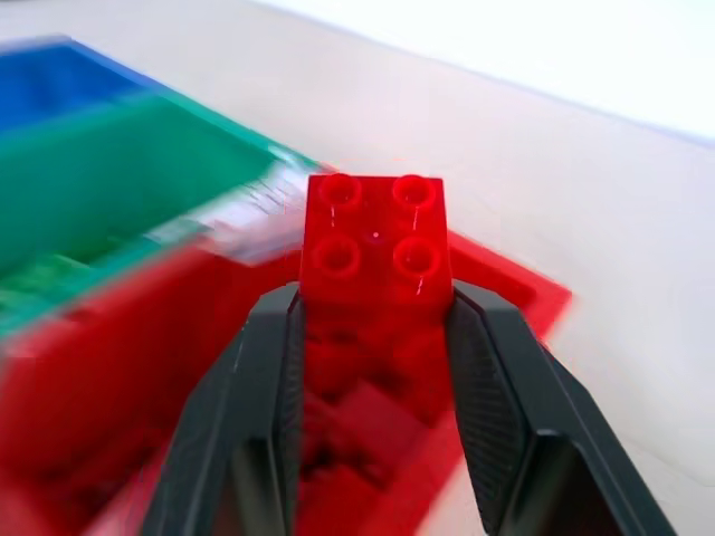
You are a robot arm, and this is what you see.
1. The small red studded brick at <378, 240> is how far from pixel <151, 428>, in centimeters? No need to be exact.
~13 cm.
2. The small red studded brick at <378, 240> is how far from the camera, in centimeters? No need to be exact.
~9 cm.
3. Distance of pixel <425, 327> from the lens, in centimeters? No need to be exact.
~9 cm.
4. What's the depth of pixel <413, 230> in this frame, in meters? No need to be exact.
~0.09 m.
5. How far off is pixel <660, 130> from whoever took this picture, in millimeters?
~441 mm.
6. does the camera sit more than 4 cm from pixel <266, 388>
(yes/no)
Yes.
